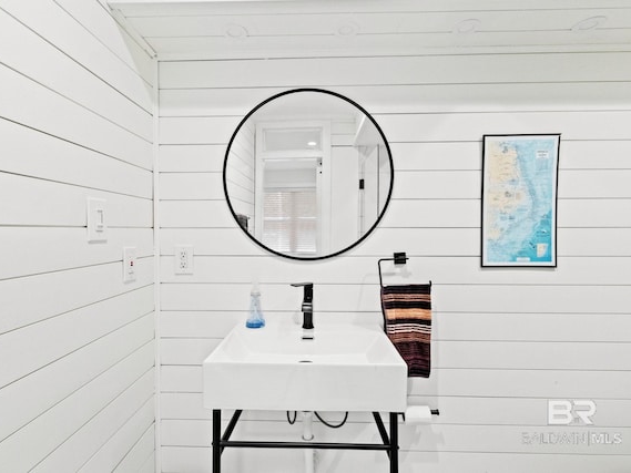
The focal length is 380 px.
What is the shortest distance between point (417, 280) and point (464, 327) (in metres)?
0.29

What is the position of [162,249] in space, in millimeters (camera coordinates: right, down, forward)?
(-681, 59, 1655)

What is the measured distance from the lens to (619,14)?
1.41m

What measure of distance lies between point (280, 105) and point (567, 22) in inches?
45.0

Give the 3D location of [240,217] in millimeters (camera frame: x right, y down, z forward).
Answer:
(-336, -83, 1662)

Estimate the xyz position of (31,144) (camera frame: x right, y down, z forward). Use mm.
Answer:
(-706, -229, 916)

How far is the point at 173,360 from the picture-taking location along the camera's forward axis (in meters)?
1.67

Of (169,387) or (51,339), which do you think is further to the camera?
(169,387)

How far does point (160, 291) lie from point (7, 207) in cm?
87

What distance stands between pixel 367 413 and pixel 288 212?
96 cm

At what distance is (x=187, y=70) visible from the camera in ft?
5.40

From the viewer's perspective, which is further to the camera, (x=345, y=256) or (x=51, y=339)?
(x=345, y=256)

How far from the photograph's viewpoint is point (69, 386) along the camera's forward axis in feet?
3.50

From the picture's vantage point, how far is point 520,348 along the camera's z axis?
1.67m

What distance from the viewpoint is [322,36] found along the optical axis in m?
1.51

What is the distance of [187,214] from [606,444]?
2.09m

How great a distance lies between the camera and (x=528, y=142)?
64.3 inches

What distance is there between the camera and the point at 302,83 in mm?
1652

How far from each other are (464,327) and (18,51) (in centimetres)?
178

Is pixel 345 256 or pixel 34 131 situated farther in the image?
pixel 345 256

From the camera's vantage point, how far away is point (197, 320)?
167cm
